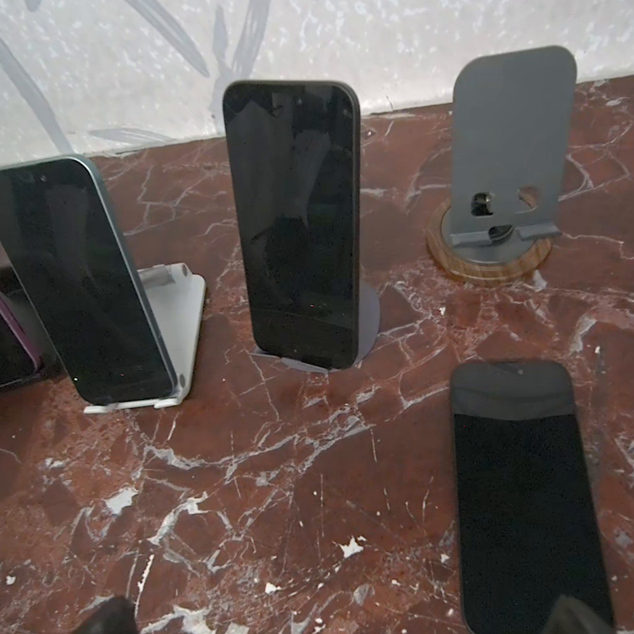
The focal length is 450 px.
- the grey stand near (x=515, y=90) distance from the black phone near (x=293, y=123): 5 in
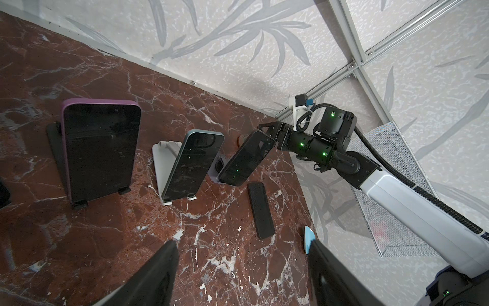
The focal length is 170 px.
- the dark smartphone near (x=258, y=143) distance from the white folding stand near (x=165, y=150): 8 in
